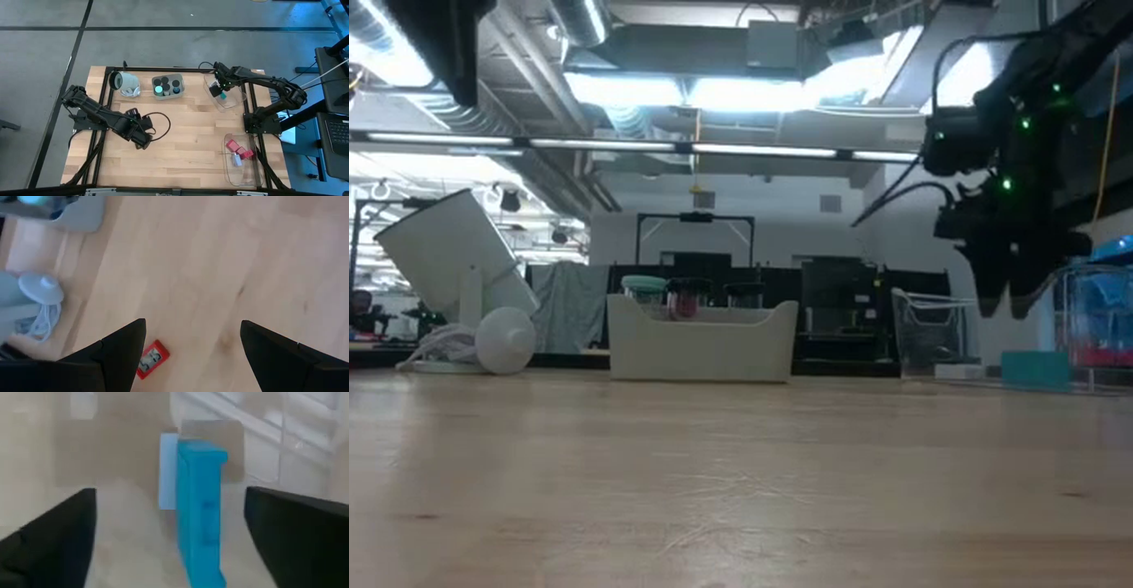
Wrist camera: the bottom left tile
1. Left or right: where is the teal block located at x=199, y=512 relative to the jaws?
right
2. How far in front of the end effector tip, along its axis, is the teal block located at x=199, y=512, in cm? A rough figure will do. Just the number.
3
